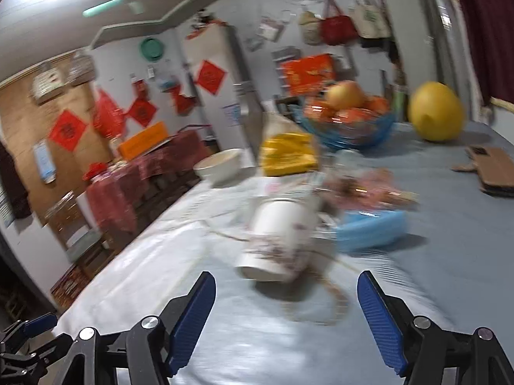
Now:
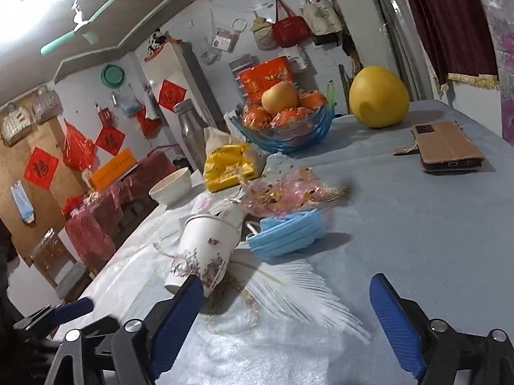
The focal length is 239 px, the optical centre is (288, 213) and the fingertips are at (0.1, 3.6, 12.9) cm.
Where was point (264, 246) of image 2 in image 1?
[349, 238]
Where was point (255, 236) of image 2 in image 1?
[338, 227]
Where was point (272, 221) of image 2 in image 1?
[358, 215]
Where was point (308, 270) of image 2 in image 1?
[391, 266]
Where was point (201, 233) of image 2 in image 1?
[284, 216]
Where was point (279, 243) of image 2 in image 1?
[363, 236]
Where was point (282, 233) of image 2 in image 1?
[367, 227]
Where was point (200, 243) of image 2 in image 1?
[285, 226]
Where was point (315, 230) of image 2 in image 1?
[397, 229]
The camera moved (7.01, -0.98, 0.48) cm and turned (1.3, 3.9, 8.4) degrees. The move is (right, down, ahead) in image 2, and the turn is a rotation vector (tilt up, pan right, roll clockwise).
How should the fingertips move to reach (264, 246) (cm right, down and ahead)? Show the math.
Same point in image 1: (349, 238)
Lens distortion: small
Corrected for the turn = (349, 238) rotated by (-1.3, -3.9, -8.4) degrees = (335, 235)
Parallax in x = 335 − 264 = 71 px
Pixels from centre = 335 − 288 = 47 px
Depth = (focal length × move right − pixels from centre × move ahead) ÷ parallax = (239 × 7.01 − 47 × 0.48) ÷ 71 = (1675.39 − 22.56) ÷ 71 = 1652.83 ÷ 71 = 23.3 cm
Right of the camera = (x − centre x) × depth ÷ focal length = (264 − 288) × 23.3 ÷ 239 = -2.3 cm
Down from the camera = (y − centre y) × depth ÷ focal length = (246 − 213) × 23.3 ÷ 239 = 3.2 cm
Offset = (right, down, depth) − fingertips = (-2.3, 3.2, 23.3) − (0.1, 3.6, 12.9) = (-2.4, -0.4, 10.4) cm
Between the fingers? no
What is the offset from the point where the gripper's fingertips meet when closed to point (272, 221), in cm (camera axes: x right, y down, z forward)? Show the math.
Same point in image 1: (358, 215)
Lens distortion: small
Corrected for the turn = (358, 215) rotated by (-1.3, -3.9, -8.4) degrees = (341, 211)
Parallax in x = 341 − 272 = 69 px
Pixels from centre = 341 − 288 = 53 px
Depth = (focal length × move right − pixels from centre × move ahead) ÷ parallax = (239 × 7.01 − 53 × 0.48) ÷ 69 = (1675.39 − 25.44) ÷ 69 = 1649.95 ÷ 69 = 23.9 cm
Right of the camera = (x − centre x) × depth ÷ focal length = (272 − 288) × 23.9 ÷ 239 = -1.6 cm
Down from the camera = (y − centre y) × depth ÷ focal length = (221 − 213) × 23.9 ÷ 239 = 0.8 cm
Offset = (right, down, depth) − fingertips = (-1.6, 0.8, 23.9) − (0.1, 3.6, 12.9) = (-1.7, -2.8, 11.0) cm
Between the fingers? no
